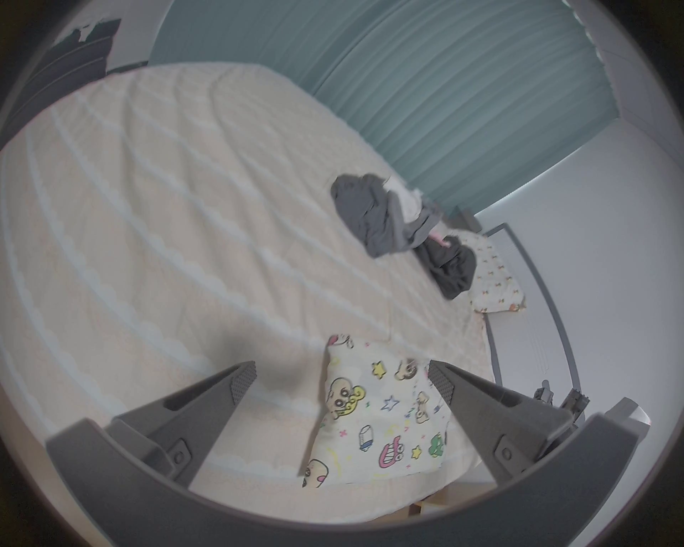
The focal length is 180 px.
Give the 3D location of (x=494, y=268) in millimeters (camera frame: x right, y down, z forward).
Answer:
(987, -31, 980)

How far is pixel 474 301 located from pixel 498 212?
1.027 meters

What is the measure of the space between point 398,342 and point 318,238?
24.3 centimetres

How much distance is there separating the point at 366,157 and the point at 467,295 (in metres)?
0.866

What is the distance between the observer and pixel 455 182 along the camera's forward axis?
1.333 m

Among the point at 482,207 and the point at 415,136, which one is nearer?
the point at 415,136

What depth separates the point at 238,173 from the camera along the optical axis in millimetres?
251

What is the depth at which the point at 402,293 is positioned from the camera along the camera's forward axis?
41.9 cm

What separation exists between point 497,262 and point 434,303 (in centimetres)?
91.4

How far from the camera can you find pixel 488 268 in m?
0.982

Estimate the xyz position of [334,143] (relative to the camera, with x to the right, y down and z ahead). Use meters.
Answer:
(-0.023, -0.472, 0.585)

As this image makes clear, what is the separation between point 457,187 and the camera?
4.498 ft

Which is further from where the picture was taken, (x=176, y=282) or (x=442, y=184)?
(x=442, y=184)

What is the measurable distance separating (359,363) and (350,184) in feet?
1.213

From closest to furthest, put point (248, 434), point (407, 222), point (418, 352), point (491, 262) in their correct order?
point (248, 434), point (418, 352), point (407, 222), point (491, 262)

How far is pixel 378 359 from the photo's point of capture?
21.9 cm

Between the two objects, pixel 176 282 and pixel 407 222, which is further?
pixel 407 222

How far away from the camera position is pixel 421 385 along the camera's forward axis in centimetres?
24.2

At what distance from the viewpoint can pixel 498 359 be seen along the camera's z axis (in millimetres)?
811

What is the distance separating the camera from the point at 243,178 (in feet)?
0.838

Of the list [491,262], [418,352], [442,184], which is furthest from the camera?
[442,184]

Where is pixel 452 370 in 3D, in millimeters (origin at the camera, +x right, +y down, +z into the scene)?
(53, 46, 73)

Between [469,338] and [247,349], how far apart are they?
79.9cm
